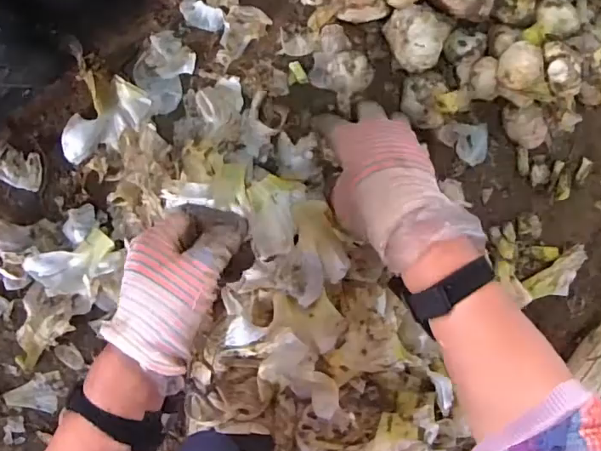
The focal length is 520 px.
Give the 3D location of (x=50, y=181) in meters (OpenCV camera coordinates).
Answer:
(-0.256, -0.037, 0.491)

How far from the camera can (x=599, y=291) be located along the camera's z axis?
0.62 meters

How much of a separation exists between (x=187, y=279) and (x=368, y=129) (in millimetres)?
198

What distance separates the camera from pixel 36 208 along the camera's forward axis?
492 millimetres

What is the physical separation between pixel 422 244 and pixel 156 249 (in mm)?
190

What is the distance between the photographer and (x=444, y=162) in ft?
1.73

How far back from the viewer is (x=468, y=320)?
362mm

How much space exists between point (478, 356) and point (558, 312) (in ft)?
1.03

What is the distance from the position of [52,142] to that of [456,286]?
408 mm

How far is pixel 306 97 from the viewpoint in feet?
1.63

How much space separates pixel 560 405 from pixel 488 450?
62 mm

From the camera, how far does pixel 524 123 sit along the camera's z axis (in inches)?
19.33

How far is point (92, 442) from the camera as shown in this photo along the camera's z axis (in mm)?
323

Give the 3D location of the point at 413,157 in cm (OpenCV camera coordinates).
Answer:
(9.5, -5.6, 43.2)

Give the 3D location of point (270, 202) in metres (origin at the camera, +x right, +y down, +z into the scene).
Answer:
(-0.026, -0.020, 0.463)

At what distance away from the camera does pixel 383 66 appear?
19.08 inches

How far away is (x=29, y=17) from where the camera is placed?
0.35 meters
